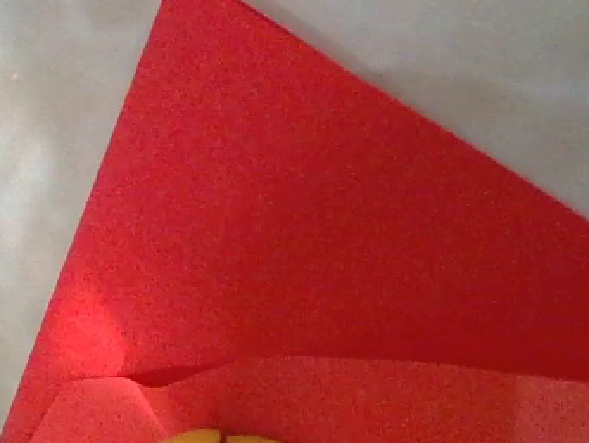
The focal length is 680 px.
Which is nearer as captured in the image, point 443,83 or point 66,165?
point 443,83

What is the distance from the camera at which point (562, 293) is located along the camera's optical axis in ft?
0.213

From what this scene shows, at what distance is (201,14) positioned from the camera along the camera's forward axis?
0.243 feet

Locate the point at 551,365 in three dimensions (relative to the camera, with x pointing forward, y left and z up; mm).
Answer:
(67, -24, -14)

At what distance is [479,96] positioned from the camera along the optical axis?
6.5cm

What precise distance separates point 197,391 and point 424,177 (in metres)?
0.041

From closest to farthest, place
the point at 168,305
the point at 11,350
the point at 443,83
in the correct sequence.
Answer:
the point at 443,83 → the point at 168,305 → the point at 11,350

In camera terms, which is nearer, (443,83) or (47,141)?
(443,83)

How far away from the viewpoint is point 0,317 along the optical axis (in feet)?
0.349

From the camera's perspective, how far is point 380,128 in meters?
0.068

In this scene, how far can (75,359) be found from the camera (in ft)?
0.319

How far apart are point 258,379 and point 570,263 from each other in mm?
38

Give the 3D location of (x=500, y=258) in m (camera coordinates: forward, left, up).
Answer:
(0.066, -0.019, -0.003)

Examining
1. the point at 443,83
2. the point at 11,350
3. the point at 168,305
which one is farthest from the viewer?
the point at 11,350

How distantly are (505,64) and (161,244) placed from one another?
4.5 cm

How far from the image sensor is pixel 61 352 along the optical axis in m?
0.098

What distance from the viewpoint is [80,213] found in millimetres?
92

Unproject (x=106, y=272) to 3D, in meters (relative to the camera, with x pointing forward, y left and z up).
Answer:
(0.090, 0.025, -0.007)

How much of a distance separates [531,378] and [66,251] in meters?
0.063

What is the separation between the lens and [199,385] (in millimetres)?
87

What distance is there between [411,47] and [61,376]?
70mm

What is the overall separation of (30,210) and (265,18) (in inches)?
1.87

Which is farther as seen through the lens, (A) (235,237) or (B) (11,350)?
(B) (11,350)
